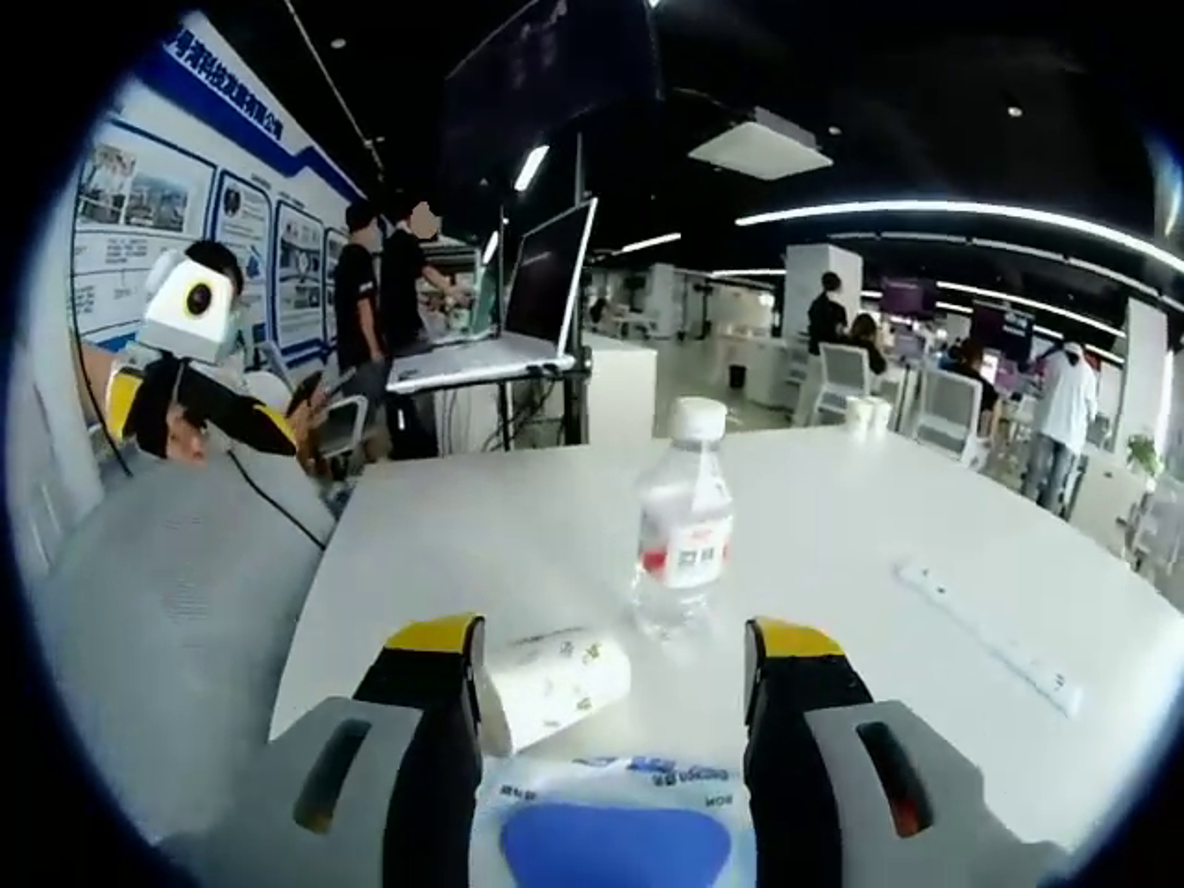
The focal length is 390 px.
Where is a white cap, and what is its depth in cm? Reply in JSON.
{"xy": [700, 417], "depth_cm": 21.3}
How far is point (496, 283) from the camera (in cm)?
135.2
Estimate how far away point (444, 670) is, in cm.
7.2
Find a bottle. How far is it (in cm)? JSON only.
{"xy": [685, 541], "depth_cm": 22.5}
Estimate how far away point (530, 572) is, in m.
0.337
